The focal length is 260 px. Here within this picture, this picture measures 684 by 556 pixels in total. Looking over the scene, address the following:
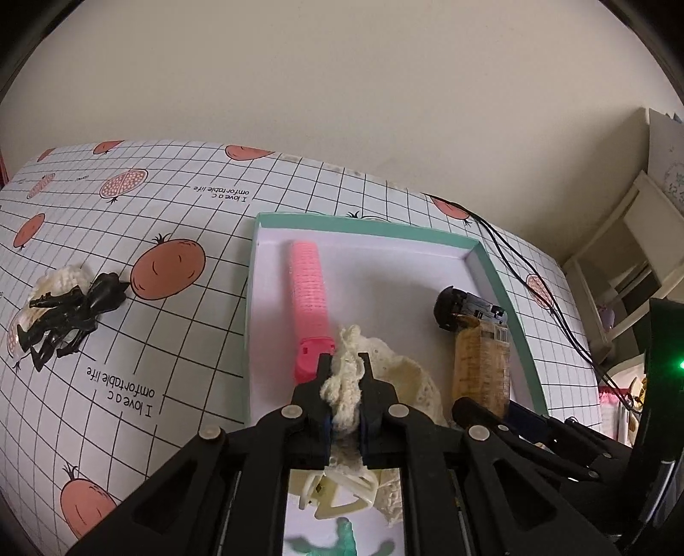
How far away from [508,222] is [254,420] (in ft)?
1.620

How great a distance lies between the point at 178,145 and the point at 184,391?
343 millimetres

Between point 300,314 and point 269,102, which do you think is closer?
point 300,314

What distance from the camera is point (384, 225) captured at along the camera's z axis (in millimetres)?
232

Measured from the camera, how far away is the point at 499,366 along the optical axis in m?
0.162

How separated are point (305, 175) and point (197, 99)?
0.243 m

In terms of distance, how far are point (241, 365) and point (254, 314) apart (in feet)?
0.123

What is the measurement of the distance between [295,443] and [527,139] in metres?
0.461

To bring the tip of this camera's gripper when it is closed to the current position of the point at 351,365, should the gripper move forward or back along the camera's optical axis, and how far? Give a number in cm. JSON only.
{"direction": "back", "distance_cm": 2.8}

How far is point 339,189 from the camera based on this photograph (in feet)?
0.966

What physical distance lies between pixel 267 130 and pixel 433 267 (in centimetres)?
31.0

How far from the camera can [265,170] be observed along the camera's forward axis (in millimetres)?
284

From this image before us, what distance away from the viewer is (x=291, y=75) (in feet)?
0.866

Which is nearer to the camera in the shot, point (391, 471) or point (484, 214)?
point (391, 471)

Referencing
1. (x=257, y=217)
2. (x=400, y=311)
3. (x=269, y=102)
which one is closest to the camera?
(x=257, y=217)

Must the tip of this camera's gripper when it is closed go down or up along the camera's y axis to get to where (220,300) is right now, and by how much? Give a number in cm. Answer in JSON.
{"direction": "up", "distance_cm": 3.0}

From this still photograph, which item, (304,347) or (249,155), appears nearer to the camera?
(304,347)

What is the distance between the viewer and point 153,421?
122 millimetres

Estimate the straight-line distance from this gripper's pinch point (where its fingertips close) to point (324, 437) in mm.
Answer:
60

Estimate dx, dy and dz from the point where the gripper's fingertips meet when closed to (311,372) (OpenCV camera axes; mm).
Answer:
(-16, 8, 10)

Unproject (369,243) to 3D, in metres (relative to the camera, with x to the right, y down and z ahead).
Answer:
(0.027, -0.048, 0.241)

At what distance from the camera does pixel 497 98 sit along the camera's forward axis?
0.788 feet

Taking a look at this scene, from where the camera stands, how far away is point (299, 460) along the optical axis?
2.56 inches

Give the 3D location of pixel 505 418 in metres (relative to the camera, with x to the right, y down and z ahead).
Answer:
(0.117, 0.088, 0.144)

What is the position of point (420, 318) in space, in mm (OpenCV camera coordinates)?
(67, 21, 214)

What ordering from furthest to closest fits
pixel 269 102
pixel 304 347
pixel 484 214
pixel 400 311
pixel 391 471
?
pixel 484 214 > pixel 269 102 > pixel 400 311 > pixel 304 347 > pixel 391 471

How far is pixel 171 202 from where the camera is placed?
8.83 inches
